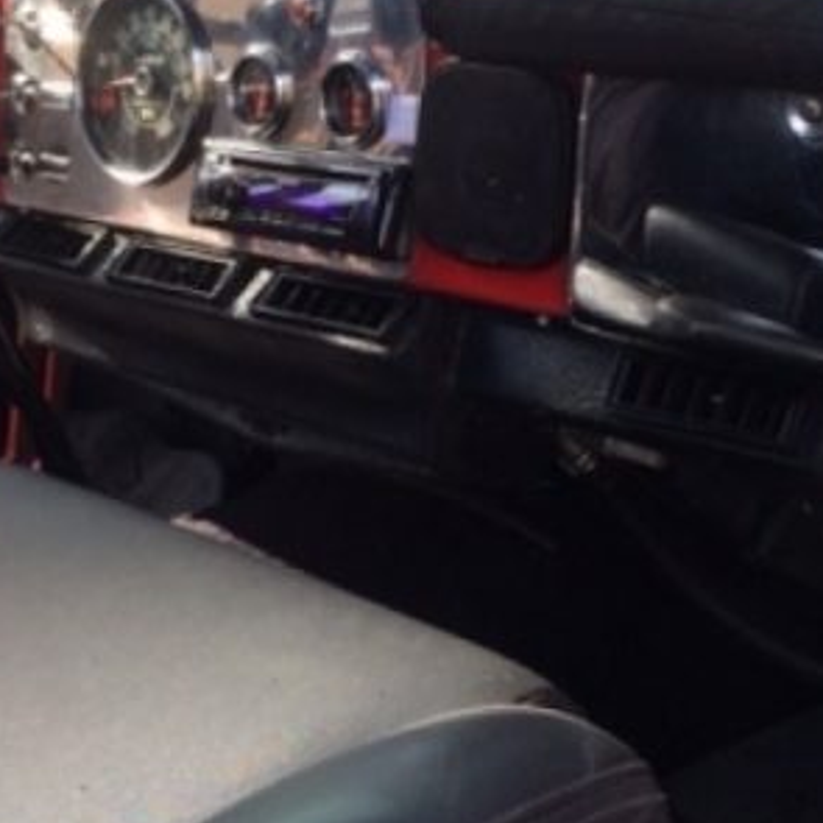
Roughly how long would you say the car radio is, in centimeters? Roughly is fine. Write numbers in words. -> fifteen centimetres
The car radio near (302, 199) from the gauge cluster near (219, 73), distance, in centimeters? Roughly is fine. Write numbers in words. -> fourteen centimetres
